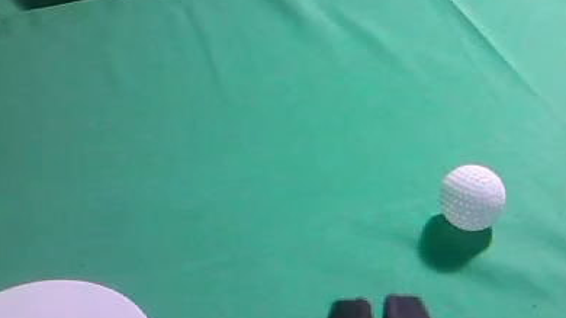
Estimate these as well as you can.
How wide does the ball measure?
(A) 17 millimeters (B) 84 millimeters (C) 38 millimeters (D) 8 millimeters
C
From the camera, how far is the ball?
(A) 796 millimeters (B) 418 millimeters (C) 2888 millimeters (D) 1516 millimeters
B
